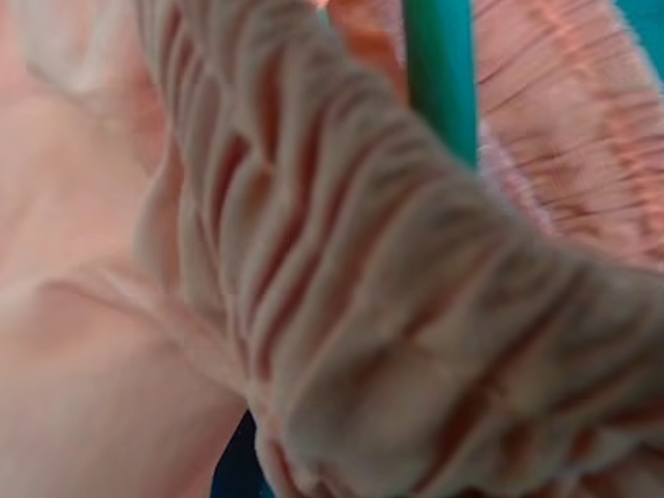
- I need to know which is nearer the camera, the point at (567, 33) or the point at (498, 382).
(A) the point at (567, 33)
(B) the point at (498, 382)
- B
- depth from camera for the bunched waistband @ (421, 286)
(A) 231 mm
(B) 130 mm
(C) 409 mm
(D) 73 mm
- D
- Tell me if the point at (618, 63) is farther away than the point at (566, 347).
(A) Yes
(B) No
- A
- Estimate depth: the point at (515, 344).
(A) 38 mm
(B) 73 mm
- B
- What depth does the camera see the point at (528, 155) at?
(A) 170 mm
(B) 98 mm
(C) 295 mm
- A
